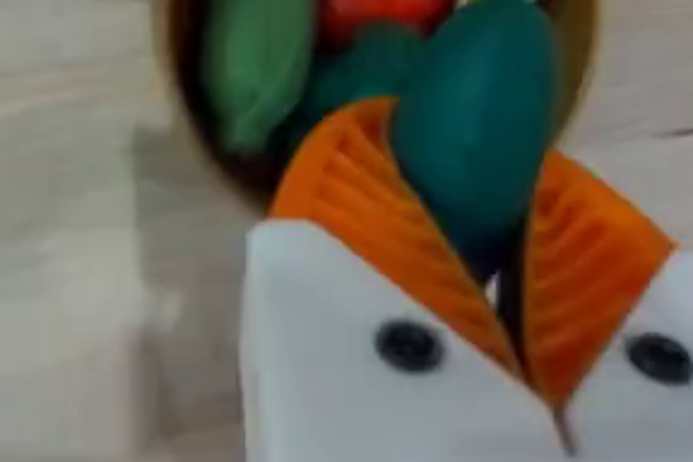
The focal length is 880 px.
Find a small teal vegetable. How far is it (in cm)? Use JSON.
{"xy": [261, 27], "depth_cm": 29.7}
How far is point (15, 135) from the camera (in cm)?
36.0
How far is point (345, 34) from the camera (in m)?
0.32
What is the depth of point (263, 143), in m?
0.31
